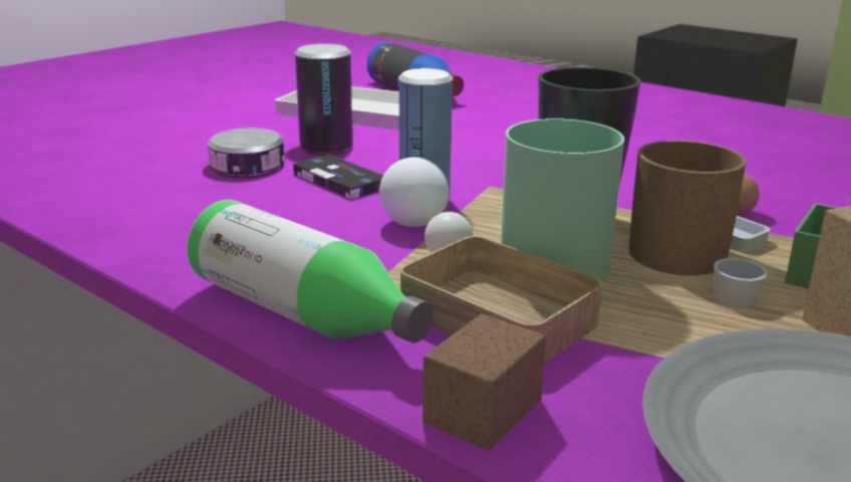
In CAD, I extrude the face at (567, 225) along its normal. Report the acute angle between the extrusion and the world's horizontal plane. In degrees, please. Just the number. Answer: 0
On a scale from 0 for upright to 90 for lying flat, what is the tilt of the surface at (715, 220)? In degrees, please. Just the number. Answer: 1
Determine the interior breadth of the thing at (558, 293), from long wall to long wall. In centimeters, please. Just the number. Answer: 9.3
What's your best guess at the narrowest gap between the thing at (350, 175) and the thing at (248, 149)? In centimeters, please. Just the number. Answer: 1.9
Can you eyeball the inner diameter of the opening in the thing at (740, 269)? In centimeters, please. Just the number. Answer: 3.5
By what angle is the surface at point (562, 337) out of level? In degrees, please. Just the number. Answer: 90
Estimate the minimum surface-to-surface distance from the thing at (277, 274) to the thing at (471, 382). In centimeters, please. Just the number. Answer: 4.0
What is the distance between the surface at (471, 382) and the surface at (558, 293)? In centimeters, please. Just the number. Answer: 19.7
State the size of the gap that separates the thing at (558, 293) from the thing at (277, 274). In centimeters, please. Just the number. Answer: 1.6
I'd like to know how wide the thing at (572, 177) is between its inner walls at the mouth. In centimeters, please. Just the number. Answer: 9.2
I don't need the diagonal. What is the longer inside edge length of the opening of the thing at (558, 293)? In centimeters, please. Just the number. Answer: 12.9
